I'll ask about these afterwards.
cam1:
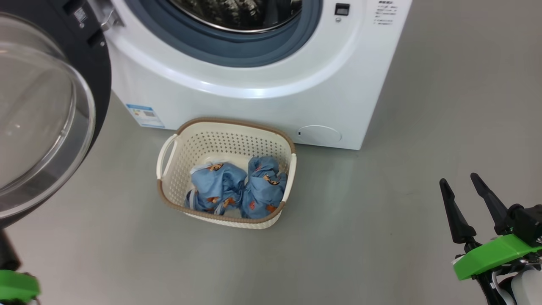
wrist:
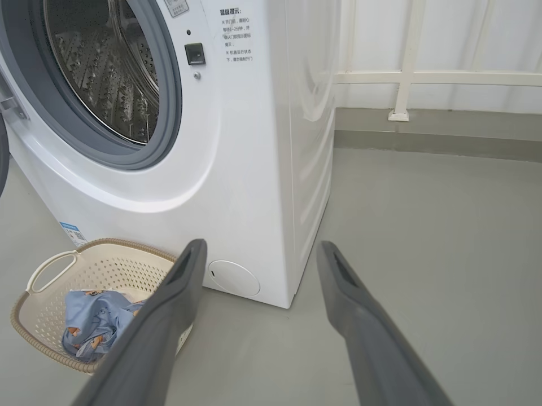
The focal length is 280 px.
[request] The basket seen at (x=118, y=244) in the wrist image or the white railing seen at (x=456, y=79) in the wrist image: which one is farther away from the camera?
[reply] The white railing
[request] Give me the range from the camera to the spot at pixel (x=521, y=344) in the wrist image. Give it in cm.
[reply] 43.9 centimeters
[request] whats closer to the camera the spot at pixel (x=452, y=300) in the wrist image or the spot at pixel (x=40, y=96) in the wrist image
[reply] The spot at pixel (x=40, y=96) in the wrist image
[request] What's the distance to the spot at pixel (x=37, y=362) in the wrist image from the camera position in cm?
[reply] 46.6 centimeters
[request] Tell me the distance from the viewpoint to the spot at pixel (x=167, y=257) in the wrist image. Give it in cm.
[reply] 49.4 centimeters
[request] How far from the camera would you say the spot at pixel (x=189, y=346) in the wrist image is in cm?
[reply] 48.0 centimeters
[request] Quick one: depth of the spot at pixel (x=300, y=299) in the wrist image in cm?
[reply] 54.1 centimeters
